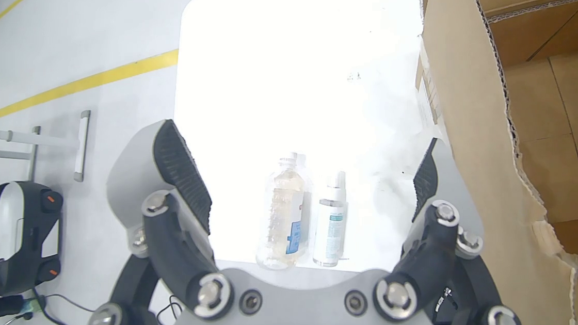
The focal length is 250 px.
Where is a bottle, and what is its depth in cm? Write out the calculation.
Position in the image: (281, 234)
Edge pixels: (275, 269), (294, 152)
Size in pixels = √((294 − 275)² + (269 − 152)²) = 119 px
True size ≈ 17.9 cm
Distance = focal length × true size / size in pixels = 250 × 17.9 / 119 = 37.6 cm
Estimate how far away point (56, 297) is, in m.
1.458
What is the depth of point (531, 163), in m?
0.319
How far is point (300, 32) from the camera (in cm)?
44.5
